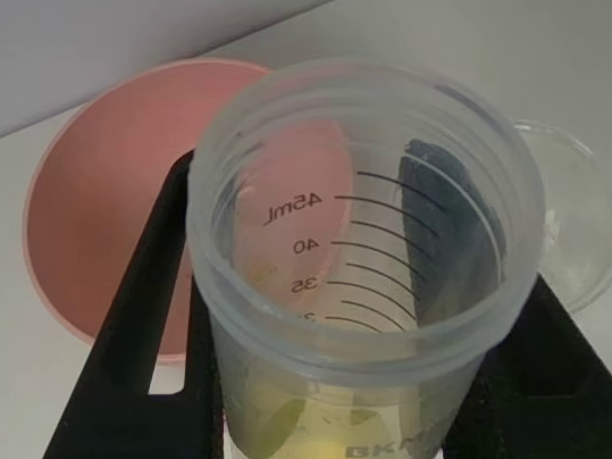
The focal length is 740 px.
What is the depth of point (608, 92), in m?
0.392
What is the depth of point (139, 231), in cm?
38.8
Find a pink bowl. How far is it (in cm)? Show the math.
Position in the image: (115, 151)
Edges: (39, 293), (189, 60)
Size in pixels = √((189 - 39)² + (293 - 60)²) = 277 px
Real size ≈ 13.1 cm
Distance = focal length · real size / size in pixels = 740 · 13.1 / 277 = 35.0 cm
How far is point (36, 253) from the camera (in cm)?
32.8
